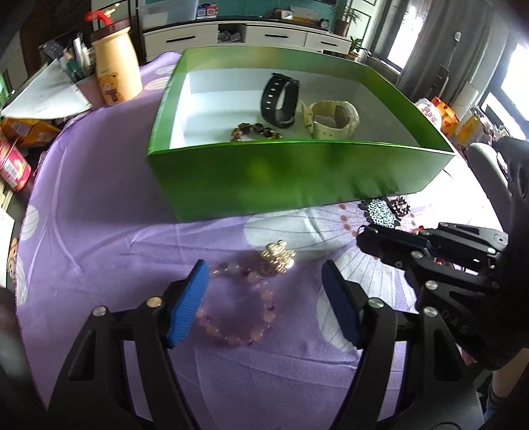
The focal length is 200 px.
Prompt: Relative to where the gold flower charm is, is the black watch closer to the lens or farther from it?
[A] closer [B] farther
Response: B

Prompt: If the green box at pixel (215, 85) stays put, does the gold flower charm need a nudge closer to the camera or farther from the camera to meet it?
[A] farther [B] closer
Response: A

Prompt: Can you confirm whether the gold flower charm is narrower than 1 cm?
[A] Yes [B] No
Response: B

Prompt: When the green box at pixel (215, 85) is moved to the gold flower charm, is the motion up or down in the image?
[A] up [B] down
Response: B

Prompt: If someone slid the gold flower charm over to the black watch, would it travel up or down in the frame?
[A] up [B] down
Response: A

